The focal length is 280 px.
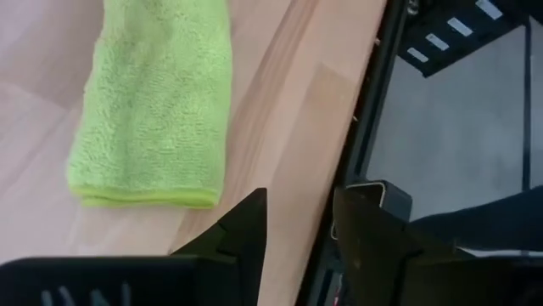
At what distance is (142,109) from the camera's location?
0.166m

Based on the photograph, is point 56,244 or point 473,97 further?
point 473,97

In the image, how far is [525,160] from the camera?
4.886 ft

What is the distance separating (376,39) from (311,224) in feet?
0.711

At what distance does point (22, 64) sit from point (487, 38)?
620 mm

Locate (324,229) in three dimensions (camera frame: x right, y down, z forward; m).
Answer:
(0.040, 0.058, 0.217)

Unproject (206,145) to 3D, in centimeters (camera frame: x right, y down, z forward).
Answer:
(-4.3, -0.6, 17.4)

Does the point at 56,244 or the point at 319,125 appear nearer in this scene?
the point at 56,244

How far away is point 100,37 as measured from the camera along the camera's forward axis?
167 millimetres

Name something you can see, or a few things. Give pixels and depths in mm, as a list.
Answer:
- towel [153,111]: 168 mm

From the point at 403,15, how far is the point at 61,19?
331mm

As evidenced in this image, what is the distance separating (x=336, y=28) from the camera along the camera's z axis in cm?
27.4

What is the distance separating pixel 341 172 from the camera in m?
0.235

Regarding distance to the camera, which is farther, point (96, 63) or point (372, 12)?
point (372, 12)

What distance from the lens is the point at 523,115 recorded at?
1583 mm

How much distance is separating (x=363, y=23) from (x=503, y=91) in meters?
1.791

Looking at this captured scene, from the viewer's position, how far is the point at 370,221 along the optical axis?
0.249 ft

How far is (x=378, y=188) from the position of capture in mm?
182
